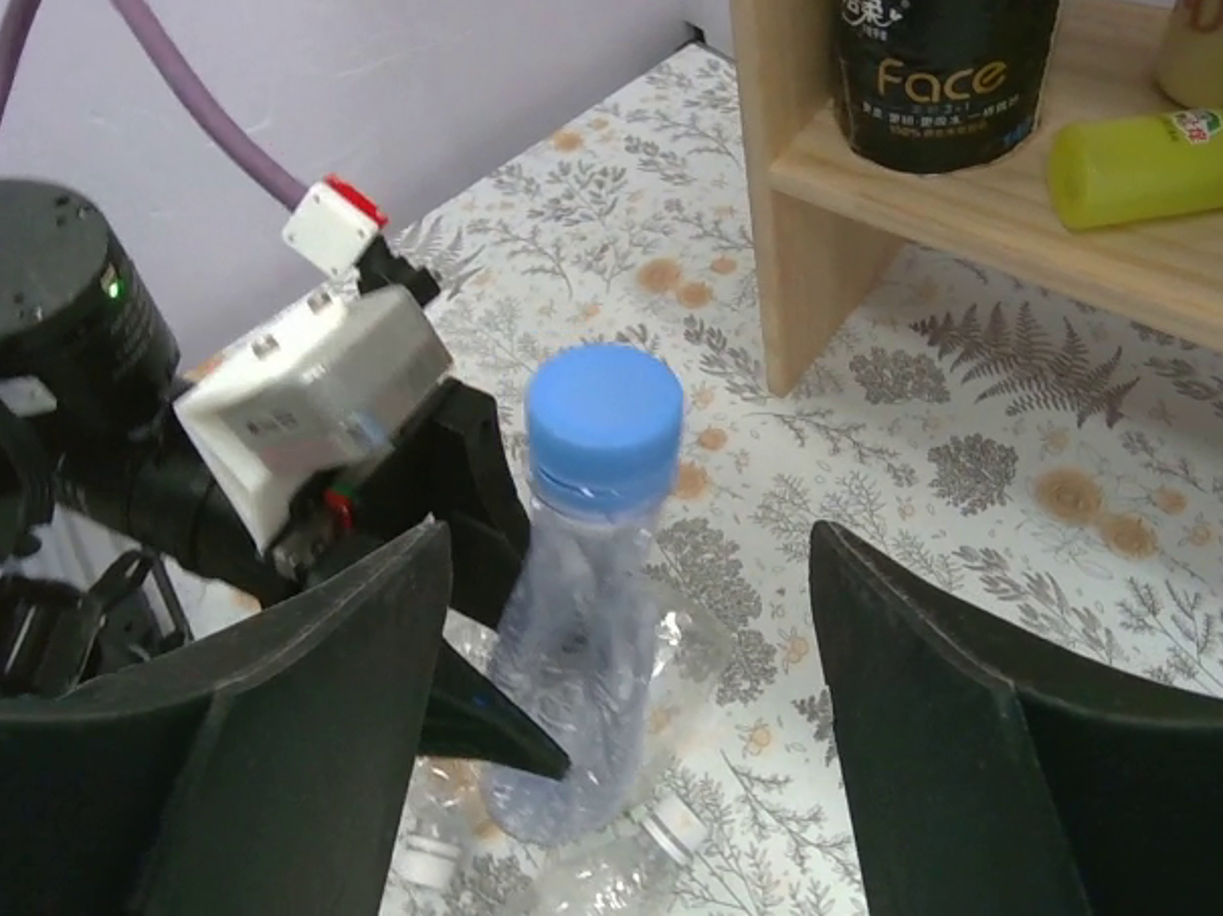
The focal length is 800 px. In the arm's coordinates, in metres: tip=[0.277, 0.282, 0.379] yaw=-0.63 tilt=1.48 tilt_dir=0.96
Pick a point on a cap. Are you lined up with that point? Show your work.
Cap: pixel (605, 401)
Where the gripper would land if it went straight down: (761, 837)
Gap right in the image ≈ -0.003 m
Gap up in the image ≈ 0.026 m
Image right, in the arm's axes = (cos(yaw), sin(yaw)) = (cos(-0.63), sin(-0.63)) = (0.808, -0.589)
Image up, in the arm's axes = (-sin(yaw), cos(yaw)) = (0.589, 0.808)
Move = gap right · image right + gap up · image up = -0.003 · (0.808, -0.589) + 0.026 · (0.589, 0.808) = (0.013, 0.023) m
New position = tip + move = (0.277, 0.282) + (0.013, 0.023) = (0.290, 0.305) m
Distance to move = √(0.013² + 0.023²) = 0.026 m
Lined up (within 0.02 m)? 0.026 ≥ 0.02, so no
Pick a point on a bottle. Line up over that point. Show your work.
Bottle: pixel (575, 654)
Where the gripper would land if it went straight down: (761, 837)
Gap right in the image ≈ -0.031 m
Gap up in the image ≈ 0.007 m
Image right, in the arm's axes = (cos(yaw), sin(yaw)) = (cos(-0.63), sin(-0.63)) = (0.808, -0.589)
Image up, in the arm's axes = (-sin(yaw), cos(yaw)) = (0.589, 0.808)
Move = gap right · image right + gap up · image up = -0.031 · (0.808, -0.589) + 0.007 · (0.589, 0.808) = (-0.021, 0.024) m
New position = tip + move = (0.277, 0.282) + (-0.021, 0.024) = (0.256, 0.306) m
Distance to move = √((-0.021)² + 0.024²) = 0.032 m
Lined up already (within 0.02 m)? 0.032 ≥ 0.02, so no
